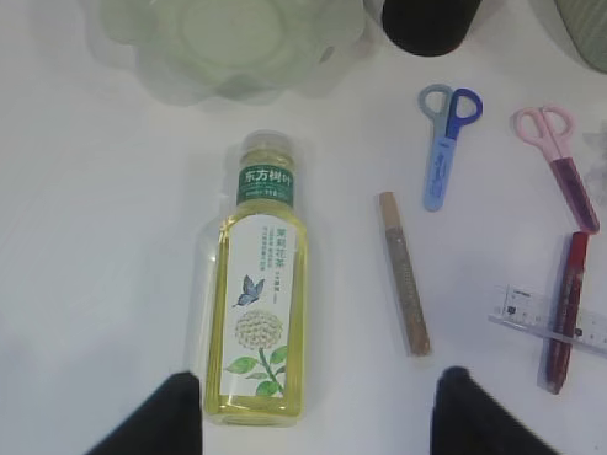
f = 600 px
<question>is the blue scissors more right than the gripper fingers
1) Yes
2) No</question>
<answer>1) Yes</answer>
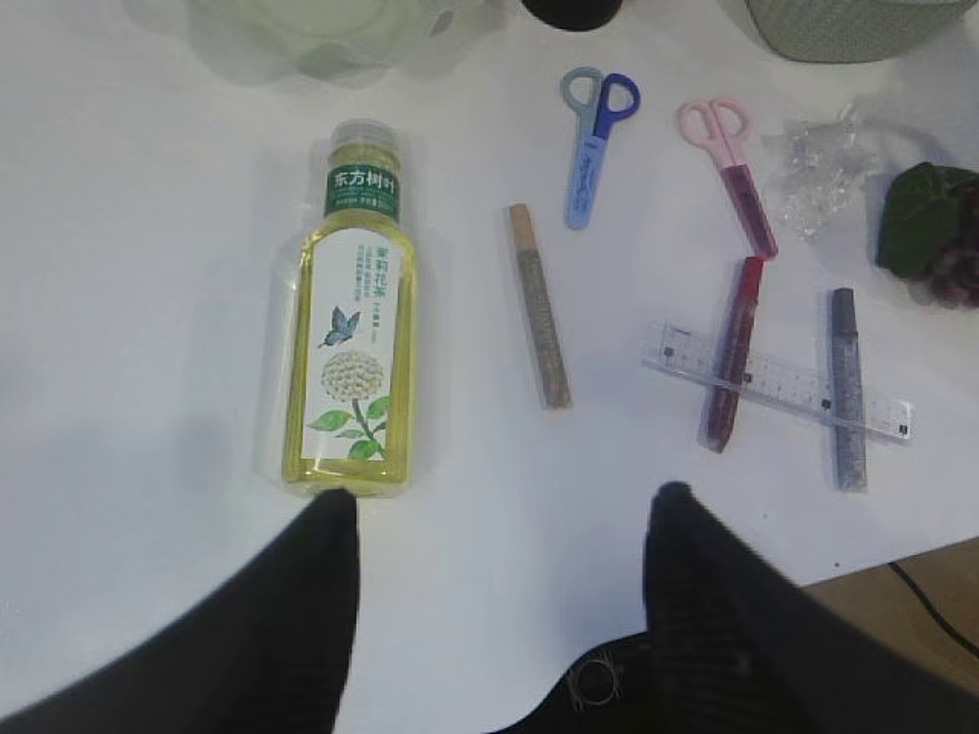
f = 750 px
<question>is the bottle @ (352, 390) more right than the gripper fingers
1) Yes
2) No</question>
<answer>2) No</answer>
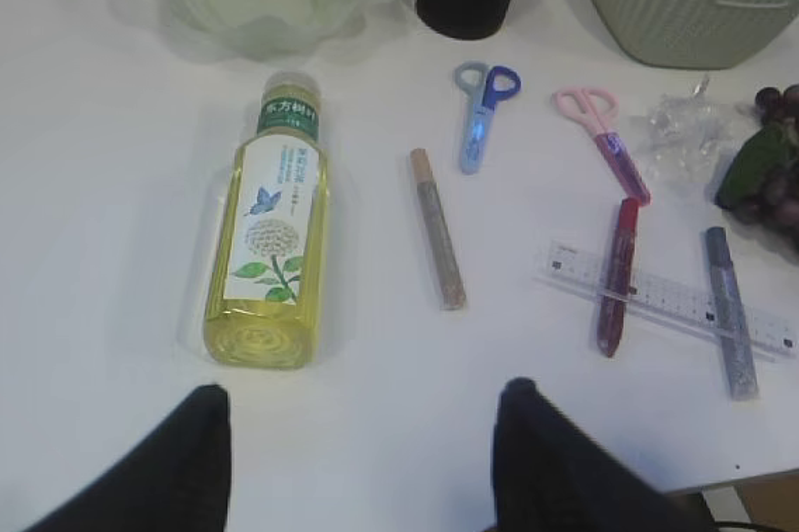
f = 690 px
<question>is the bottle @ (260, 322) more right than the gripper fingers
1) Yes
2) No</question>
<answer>2) No</answer>
